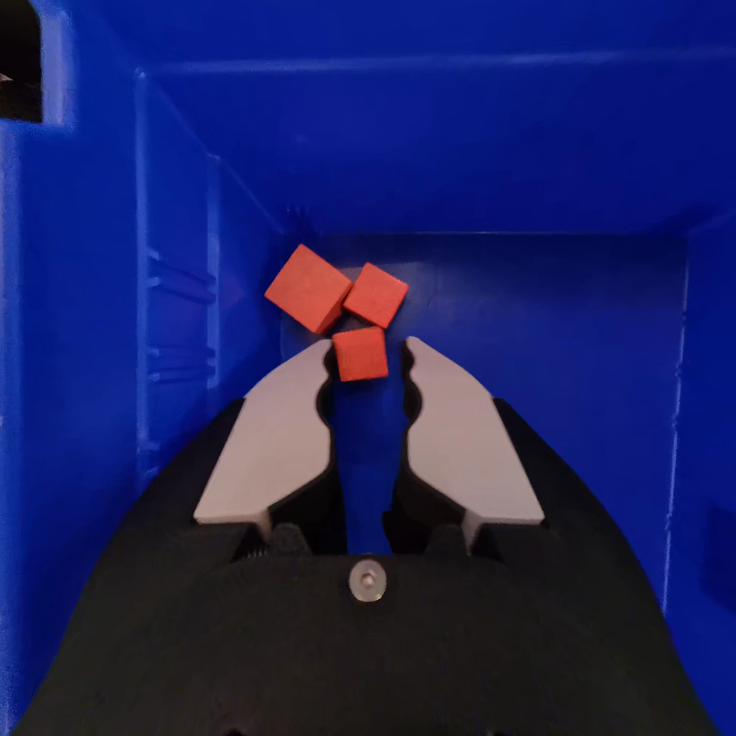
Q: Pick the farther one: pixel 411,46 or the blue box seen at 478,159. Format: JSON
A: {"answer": "blue box seen at 478,159"}
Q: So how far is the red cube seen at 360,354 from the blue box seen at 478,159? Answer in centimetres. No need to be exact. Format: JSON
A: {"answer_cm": 8}
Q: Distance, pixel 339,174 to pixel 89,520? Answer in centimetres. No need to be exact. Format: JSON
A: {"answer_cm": 12}
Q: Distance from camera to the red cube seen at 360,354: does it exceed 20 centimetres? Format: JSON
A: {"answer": false}
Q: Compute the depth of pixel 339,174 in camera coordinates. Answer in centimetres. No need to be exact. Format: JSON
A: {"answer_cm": 11}
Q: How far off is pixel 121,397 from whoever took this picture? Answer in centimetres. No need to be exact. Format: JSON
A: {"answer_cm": 7}
